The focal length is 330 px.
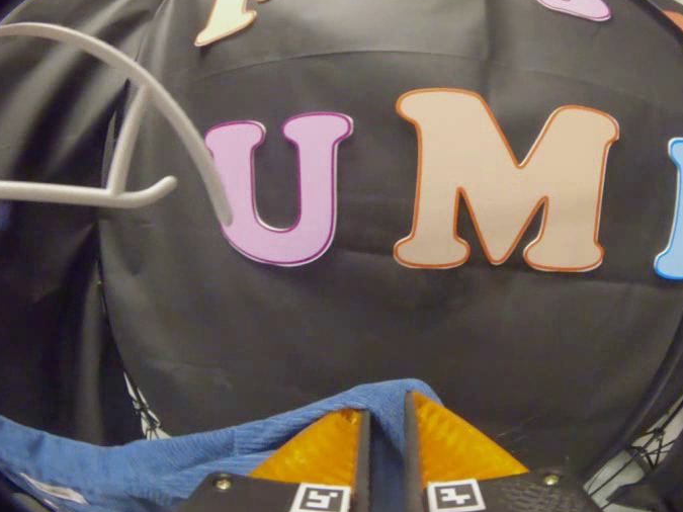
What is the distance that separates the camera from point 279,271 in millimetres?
549

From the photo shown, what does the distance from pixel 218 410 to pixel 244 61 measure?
871 millimetres

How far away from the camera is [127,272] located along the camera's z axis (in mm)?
648

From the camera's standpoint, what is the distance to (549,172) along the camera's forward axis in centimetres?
38.4

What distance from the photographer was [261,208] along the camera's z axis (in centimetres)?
54.0

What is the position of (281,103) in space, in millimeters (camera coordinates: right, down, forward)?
(-111, -296, 494)

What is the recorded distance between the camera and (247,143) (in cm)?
52.4

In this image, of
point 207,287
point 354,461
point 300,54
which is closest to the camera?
point 354,461

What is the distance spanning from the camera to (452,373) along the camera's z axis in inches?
19.70

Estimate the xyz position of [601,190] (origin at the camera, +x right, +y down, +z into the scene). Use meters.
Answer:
(0.396, -0.120, 0.368)

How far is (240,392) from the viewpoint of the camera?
0.630 m

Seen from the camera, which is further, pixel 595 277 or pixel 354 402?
pixel 595 277

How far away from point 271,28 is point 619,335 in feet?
3.135

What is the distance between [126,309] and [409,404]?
30.83 inches

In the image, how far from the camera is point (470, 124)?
0.393m

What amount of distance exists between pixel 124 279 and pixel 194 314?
23.0cm

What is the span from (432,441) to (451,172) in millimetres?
409

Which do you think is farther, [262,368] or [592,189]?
[262,368]

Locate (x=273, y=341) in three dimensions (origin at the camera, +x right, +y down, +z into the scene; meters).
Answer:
(-0.132, 0.181, 0.582)

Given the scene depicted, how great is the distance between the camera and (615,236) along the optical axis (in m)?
0.380

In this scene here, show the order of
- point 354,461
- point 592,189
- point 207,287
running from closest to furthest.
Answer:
point 354,461 < point 592,189 < point 207,287

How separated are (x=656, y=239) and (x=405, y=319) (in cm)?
48.7

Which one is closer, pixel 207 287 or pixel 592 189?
pixel 592 189
